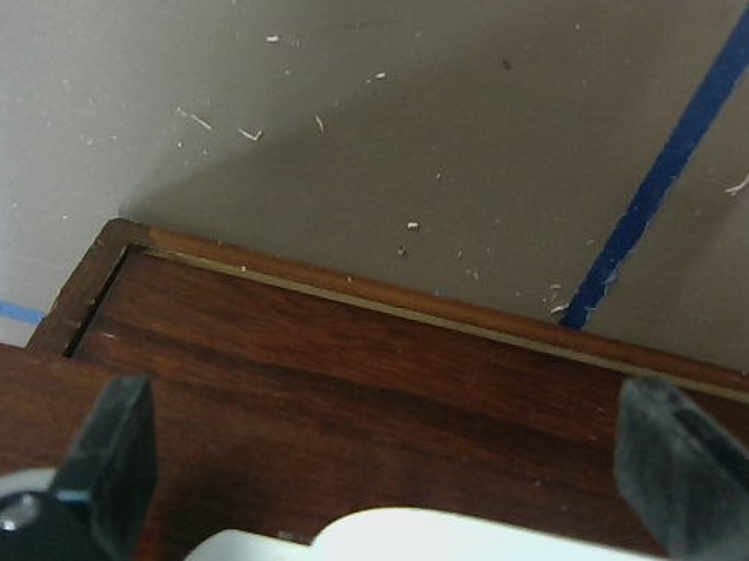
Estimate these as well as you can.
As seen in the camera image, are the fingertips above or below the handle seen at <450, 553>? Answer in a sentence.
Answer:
In the camera image, the fingertips are above the handle seen at <450, 553>.
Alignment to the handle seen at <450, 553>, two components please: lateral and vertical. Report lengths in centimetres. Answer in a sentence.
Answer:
The sideways and vertical offset from the gripper's axis to the handle seen at <450, 553> is 1.7 centimetres right and 5.2 centimetres down.
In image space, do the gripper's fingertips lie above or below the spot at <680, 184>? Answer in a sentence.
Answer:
In the image, the gripper's fingertips are below the spot at <680, 184>.
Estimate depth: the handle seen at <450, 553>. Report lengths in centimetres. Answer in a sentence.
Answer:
Looking through the camera, the handle seen at <450, 553> is about 18.5 centimetres away.
